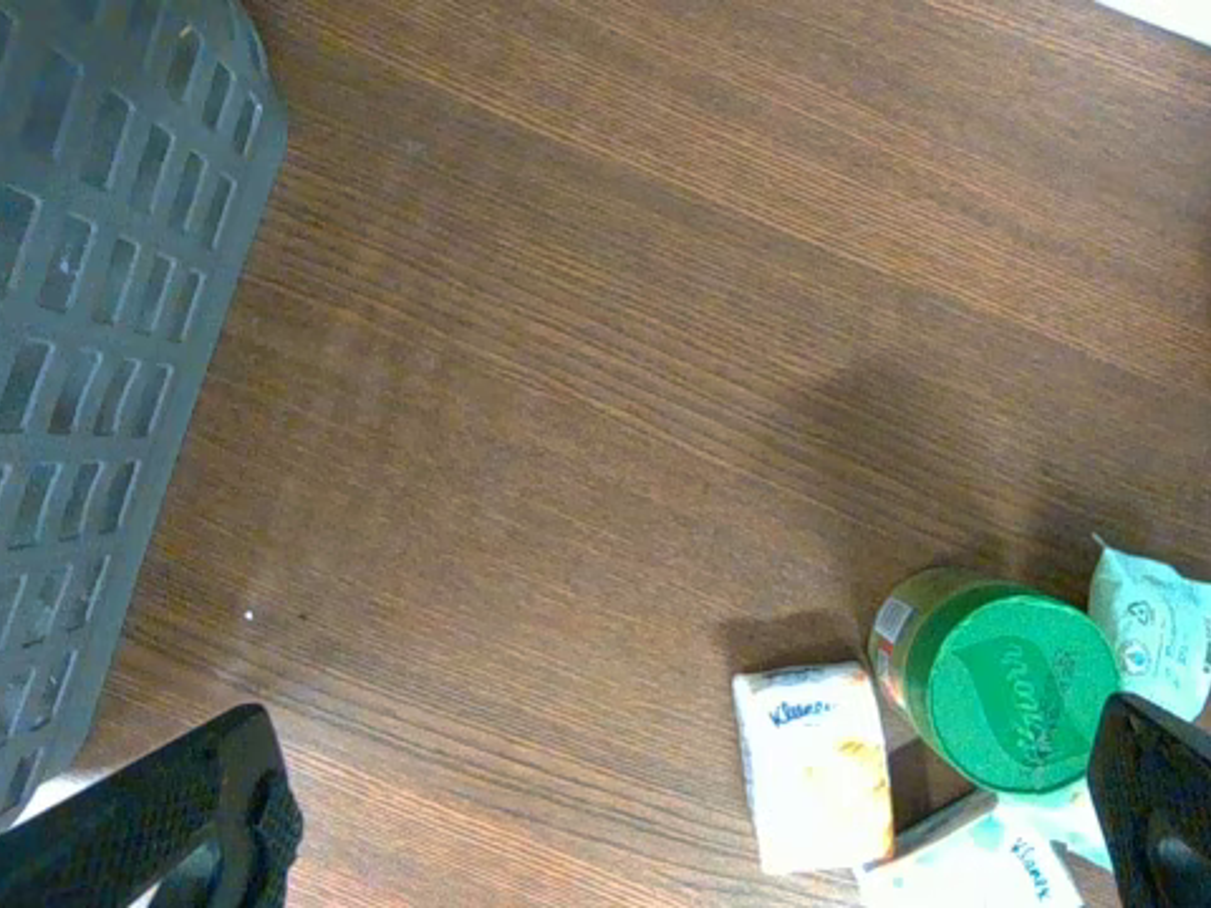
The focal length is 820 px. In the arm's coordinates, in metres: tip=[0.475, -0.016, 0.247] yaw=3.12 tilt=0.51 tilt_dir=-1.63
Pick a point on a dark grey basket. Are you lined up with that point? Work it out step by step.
Dark grey basket: at (89, 134)
Where the gripper would land: (675, 569)
Gap right in the image: about -0.168 m
Gap up in the image: about 0.128 m
Image right, in the arm's axes = (cos(yaw), sin(yaw)) = (cos(3.12), sin(3.12)) = (-1.000, 0.022)
Image up, in the arm's axes = (-sin(yaw), cos(yaw)) = (-0.022, -1.000)
Move = gap right * image right + gap up * image up = -0.168 * (-1.000, 0.022) + 0.128 * (-0.022, -1.000) = (0.165, -0.132) m
Target = tip + move = (0.475, -0.016) + (0.165, -0.132) = (0.640, -0.148) m
Length of the move = sqrt(0.165^2 + (-0.132)^2) = 0.211 m
Lined up (within 0.02 m)? 0.211 >= 0.02, so no
